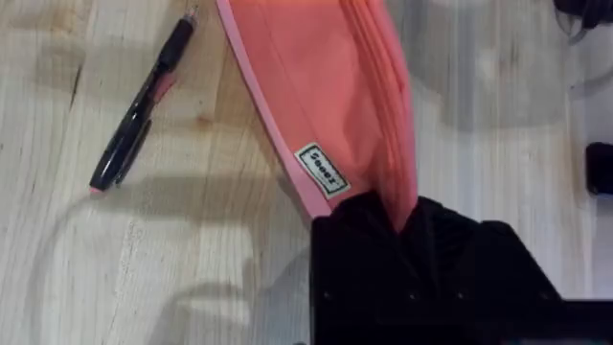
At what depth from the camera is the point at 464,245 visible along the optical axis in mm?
116

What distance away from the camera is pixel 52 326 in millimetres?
209

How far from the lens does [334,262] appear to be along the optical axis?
0.374ft

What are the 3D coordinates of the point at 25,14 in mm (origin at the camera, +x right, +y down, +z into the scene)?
(-185, -107, 232)

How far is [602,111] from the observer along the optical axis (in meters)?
0.319

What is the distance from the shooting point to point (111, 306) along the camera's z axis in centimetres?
21.7

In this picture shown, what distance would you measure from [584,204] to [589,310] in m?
0.271

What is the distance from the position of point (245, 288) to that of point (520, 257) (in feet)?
0.562

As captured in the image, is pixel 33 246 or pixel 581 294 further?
pixel 581 294

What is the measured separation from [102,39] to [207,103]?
81 millimetres

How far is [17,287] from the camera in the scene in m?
0.208

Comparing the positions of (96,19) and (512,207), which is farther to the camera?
(512,207)

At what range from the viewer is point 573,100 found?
314 millimetres

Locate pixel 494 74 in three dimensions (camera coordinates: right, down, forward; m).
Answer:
(0.165, -0.088, 0.301)

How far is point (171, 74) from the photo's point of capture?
0.244 meters

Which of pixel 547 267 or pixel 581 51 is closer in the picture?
pixel 547 267

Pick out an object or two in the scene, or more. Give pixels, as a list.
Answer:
- small white label (321,172)
- bag (326,96)

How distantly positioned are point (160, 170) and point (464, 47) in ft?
0.867
